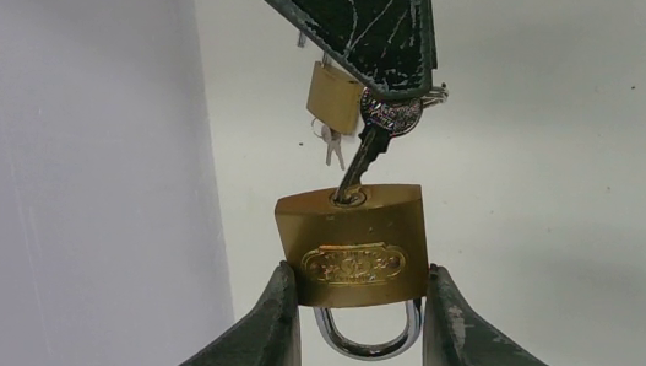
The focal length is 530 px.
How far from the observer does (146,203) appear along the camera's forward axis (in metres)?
0.747

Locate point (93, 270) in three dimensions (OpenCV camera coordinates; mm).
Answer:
(-294, 114, 711)

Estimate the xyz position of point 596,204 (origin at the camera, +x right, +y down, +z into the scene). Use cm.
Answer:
(18.2, 1.4, 33.6)

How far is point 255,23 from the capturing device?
62.5 centimetres

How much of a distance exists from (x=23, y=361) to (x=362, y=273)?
2.231 feet

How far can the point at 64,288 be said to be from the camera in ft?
2.267

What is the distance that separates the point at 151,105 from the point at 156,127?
30 millimetres

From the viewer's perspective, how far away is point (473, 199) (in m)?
0.416

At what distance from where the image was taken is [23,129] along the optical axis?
0.660 meters

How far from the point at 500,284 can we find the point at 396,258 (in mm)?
308

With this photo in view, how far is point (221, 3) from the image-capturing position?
2.237 ft

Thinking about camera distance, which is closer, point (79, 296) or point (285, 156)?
point (285, 156)

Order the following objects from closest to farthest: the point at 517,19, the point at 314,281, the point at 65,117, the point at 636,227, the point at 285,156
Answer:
the point at 314,281, the point at 636,227, the point at 517,19, the point at 285,156, the point at 65,117

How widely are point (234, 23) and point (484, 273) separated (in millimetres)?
430

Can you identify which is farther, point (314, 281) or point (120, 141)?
point (120, 141)

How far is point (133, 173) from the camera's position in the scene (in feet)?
2.411

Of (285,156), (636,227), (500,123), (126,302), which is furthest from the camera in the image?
(126,302)

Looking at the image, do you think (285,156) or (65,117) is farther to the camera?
(65,117)

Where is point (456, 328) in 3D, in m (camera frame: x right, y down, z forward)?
(0.025, 0.027, 0.097)

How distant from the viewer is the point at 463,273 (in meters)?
0.437

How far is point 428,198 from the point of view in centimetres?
45.5

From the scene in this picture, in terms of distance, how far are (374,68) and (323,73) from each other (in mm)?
411

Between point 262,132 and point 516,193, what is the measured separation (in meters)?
0.349
